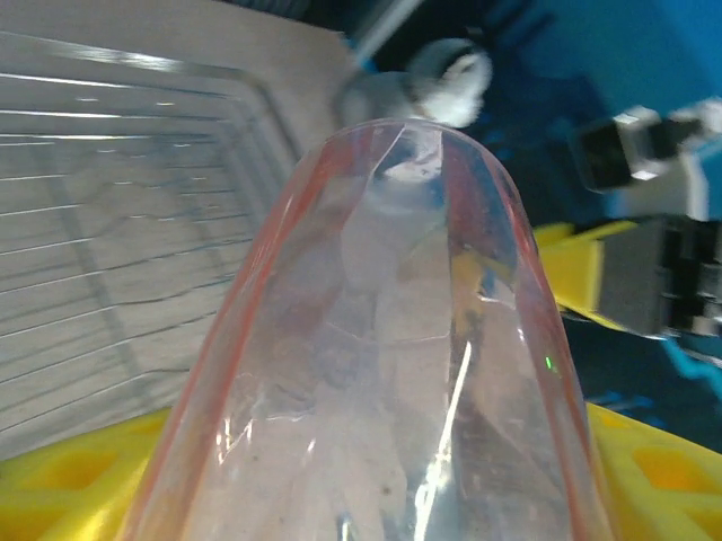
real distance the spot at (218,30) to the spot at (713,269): 25 in
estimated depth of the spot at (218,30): 24 in
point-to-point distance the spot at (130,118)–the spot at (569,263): 18 in
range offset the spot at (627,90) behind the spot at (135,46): 5 in
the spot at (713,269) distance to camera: 8 in
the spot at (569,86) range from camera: 26 in
